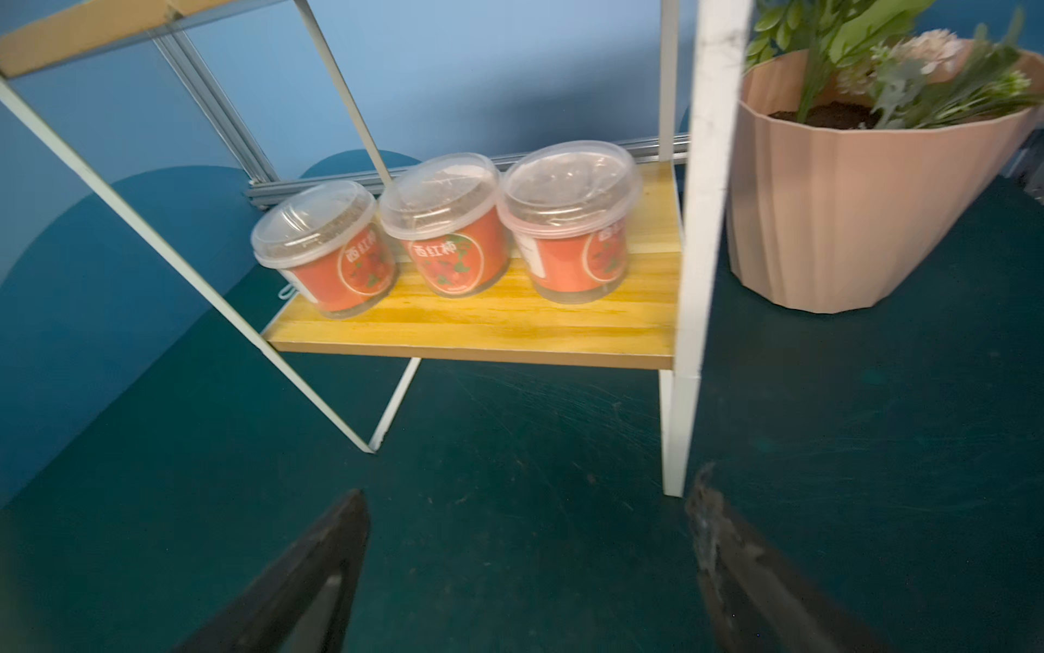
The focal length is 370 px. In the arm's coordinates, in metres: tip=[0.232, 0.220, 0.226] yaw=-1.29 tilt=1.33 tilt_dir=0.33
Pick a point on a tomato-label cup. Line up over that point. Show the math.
Tomato-label cup: at (317, 236)
Where the gripper would land: below the image
Gap right in the image ≈ -0.131 m
Gap up in the image ≈ 0.164 m
Image right, in the arm's axes = (cos(yaw), sin(yaw)) = (cos(-1.29), sin(-1.29)) = (0.277, -0.961)
Image up, in the arm's axes = (-sin(yaw), cos(yaw)) = (0.961, 0.277)
Move = gap right · image right + gap up · image up = -0.131 · (0.277, -0.961) + 0.164 · (0.961, 0.277) = (0.121, 0.171) m
Target = tip + move = (0.232, 0.220) + (0.121, 0.171) = (0.353, 0.391) m
Distance to move = √(0.121² + 0.171²) = 0.209 m
Lined up already (within 0.02 m)? 0.209 ≥ 0.02, so no
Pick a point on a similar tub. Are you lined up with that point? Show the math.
Similar tub: at (440, 202)
Where the gripper would land: below the image
Gap right in the image ≈ -0.049 m
Gap up in the image ≈ 0.170 m
Image right, in the arm's axes = (cos(yaw), sin(yaw)) = (cos(-1.29), sin(-1.29)) = (0.277, -0.961)
Image up, in the arm's axes = (-sin(yaw), cos(yaw)) = (0.961, 0.277)
Move = gap right · image right + gap up · image up = -0.049 · (0.277, -0.961) + 0.170 · (0.961, 0.277) = (0.150, 0.094) m
Target = tip + move = (0.232, 0.220) + (0.150, 0.094) = (0.382, 0.314) m
Distance to move = √(0.150² + 0.094²) = 0.177 m
Lined up (within 0.02 m)? 0.177 ≥ 0.02, so no
